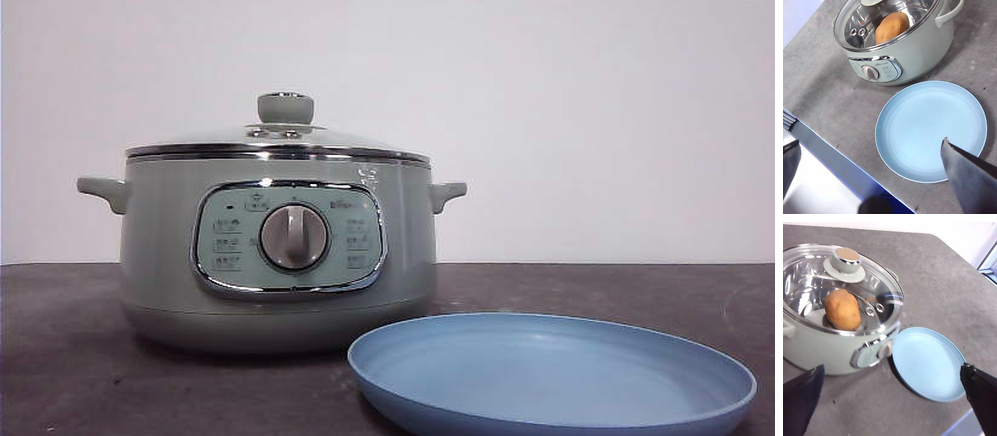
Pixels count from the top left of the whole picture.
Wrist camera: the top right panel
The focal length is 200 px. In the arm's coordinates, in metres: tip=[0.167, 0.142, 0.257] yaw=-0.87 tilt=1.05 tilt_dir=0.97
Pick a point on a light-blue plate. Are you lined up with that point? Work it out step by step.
Light-blue plate: at (930, 129)
Spot straight below the gripper: (934, 207)
Offset right in the picture: about 0.018 m
Offset up in the picture: about 0.130 m
Picture right, in the arm's axes = (cos(yaw), sin(yaw)) = (cos(-0.87), sin(-0.87)) = (0.645, -0.764)
Picture up, in the arm's axes = (-sin(yaw), cos(yaw)) = (0.764, 0.645)
Move = offset right * picture right + offset up * picture up = 0.018 * (0.645, -0.764) + 0.130 * (0.764, 0.645) = (0.111, 0.070) m
New position = tip + move = (0.167, 0.142) + (0.111, 0.070) = (0.278, 0.212) m
Distance to move = sqrt(0.111^2 + 0.070^2) = 0.131 m
Lined up (within 0.02 m)? 0.131 >= 0.02, so no
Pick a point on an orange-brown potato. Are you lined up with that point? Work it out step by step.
Orange-brown potato: at (891, 26)
Spot straight below the gripper: (934, 207)
Offset right in the picture: about -0.015 m
Offset up in the picture: about 0.332 m
Picture right, in the arm's axes = (cos(yaw), sin(yaw)) = (cos(-0.87), sin(-0.87)) = (0.645, -0.764)
Picture up, in the arm's axes = (-sin(yaw), cos(yaw)) = (0.764, 0.645)
Move = offset right * picture right + offset up * picture up = -0.015 * (0.645, -0.764) + 0.332 * (0.764, 0.645) = (0.244, 0.226) m
New position = tip + move = (0.167, 0.142) + (0.244, 0.226) = (0.411, 0.368) m
Distance to move = sqrt(0.244^2 + 0.226^2) = 0.333 m
Lined up (within 0.02 m)? 0.333 >= 0.02, so no
